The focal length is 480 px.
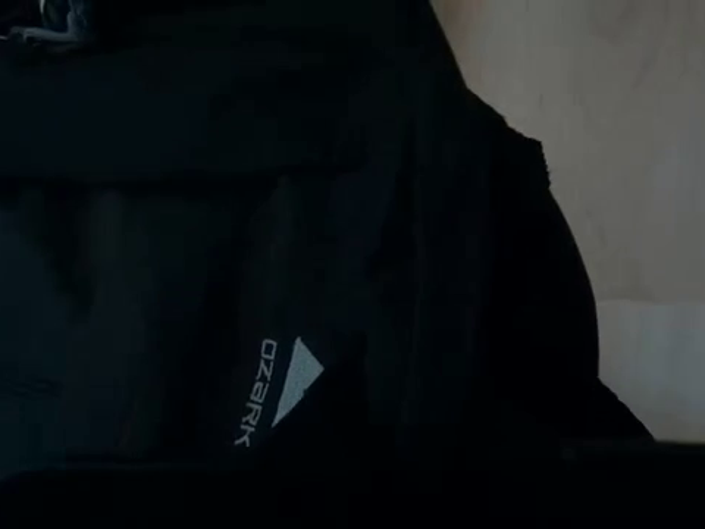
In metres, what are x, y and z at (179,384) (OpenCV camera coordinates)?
(-0.059, 0.041, 0.157)

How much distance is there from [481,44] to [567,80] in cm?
3.6

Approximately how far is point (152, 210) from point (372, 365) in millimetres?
120

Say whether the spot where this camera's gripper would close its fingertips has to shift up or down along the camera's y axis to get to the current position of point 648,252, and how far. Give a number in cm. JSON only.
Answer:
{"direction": "up", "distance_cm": 2.4}

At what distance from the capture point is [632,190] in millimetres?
161

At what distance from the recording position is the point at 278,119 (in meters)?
0.172

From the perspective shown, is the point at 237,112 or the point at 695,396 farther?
the point at 237,112

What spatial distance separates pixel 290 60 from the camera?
0.176m

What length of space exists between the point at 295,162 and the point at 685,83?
0.133 metres

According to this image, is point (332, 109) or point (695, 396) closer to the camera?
point (695, 396)

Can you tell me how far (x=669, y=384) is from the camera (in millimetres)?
145

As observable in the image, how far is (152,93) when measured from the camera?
17.7 cm

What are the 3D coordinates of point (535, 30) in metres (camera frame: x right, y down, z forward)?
(0.068, -0.088, 0.182)

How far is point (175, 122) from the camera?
0.174m

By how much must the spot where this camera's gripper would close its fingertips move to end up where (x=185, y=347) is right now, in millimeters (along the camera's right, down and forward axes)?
(-61, 8, 50)

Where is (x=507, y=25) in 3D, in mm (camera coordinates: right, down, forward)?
(59, -92, 186)

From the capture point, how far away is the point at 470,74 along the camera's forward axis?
186 millimetres

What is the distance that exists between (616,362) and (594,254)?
3.5 centimetres

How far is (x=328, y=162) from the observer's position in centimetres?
16.8

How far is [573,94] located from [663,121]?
0.097 ft

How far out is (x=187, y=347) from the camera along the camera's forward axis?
15.9cm

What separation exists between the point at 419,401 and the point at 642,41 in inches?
6.49

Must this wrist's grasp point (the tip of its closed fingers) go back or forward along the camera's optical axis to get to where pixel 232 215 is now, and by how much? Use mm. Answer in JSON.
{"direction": "forward", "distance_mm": 60}

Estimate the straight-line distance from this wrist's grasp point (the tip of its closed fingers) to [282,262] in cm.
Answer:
6.2

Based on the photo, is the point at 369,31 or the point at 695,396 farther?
the point at 369,31
